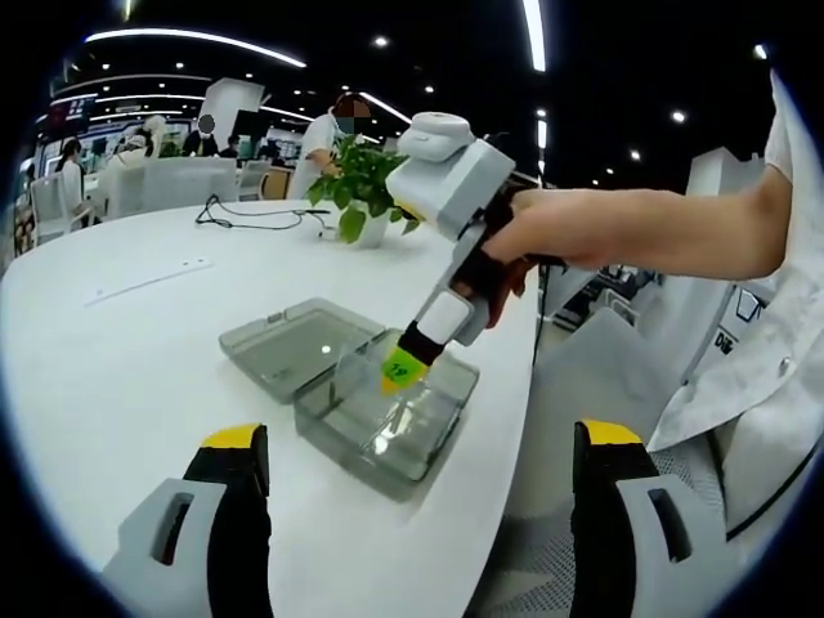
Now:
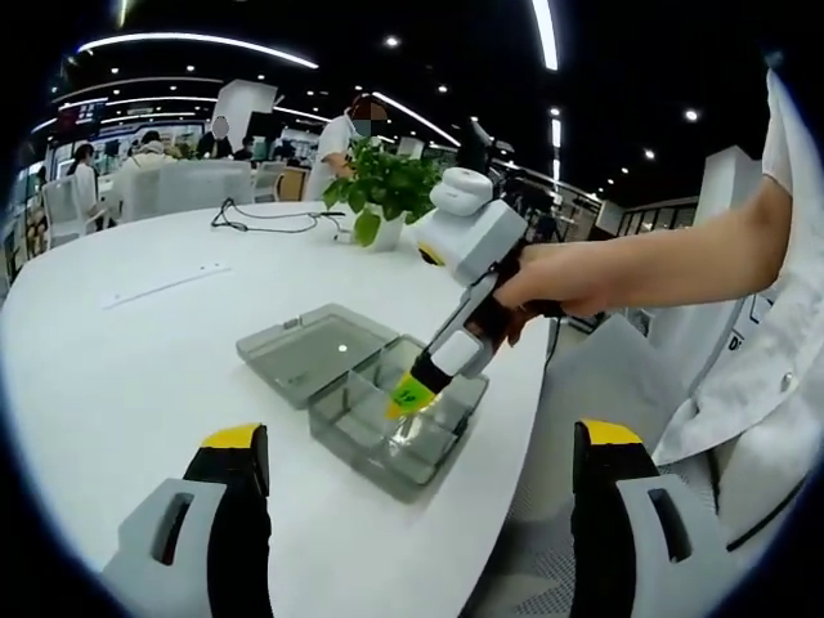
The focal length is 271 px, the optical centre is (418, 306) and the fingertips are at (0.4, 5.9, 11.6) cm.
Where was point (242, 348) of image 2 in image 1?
[225, 342]
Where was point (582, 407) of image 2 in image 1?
[571, 406]
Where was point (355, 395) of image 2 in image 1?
[343, 390]
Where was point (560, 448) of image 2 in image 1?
[553, 443]
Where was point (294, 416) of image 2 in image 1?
[279, 411]
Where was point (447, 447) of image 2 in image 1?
[439, 441]
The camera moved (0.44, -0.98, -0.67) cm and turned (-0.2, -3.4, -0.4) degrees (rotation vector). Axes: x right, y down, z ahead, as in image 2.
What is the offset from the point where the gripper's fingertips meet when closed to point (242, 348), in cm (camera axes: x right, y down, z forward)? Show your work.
In image 1: (225, 342)
Lens distortion: noticeable, but triangulation still works here
With the camera's turn undone = (225, 342) rotated by (0.2, 3.4, 0.4) degrees = (248, 338)
Shift in y = 338 - 348 = -10 px
Pixels from centre = 338 - 306 = 32 px
Depth = (focal length × move down - pixels from centre × move ahead) / shift = (271 × (-0.98) - 32 × (-0.67)) / (-10) = (-265.58 - (-21.44)) / (-10) = -244.14 / (-10) = 24.4 cm
Right of the camera ≈ -18.7 cm
Down from the camera ≈ 4.4 cm
From the fingertips = (right, down, depth) - fingertips = (-18.7, 4.4, 24.4) - (0.4, 5.9, 11.6) = (-19.1, -1.5, 12.8) cm
Between the fingers? no
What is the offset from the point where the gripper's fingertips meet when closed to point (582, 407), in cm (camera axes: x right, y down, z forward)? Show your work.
In image 1: (571, 406)
Lens distortion: too large to triangulate
Depth ≈ 27.0 cm
Right of the camera ≈ 20.1 cm
Down from the camera ≈ 12.3 cm
From the fingertips = (right, down, depth) - fingertips = (20.1, 12.3, 27.0) - (0.4, 5.9, 11.6) = (19.7, 6.4, 15.4) cm
Between the fingers? no
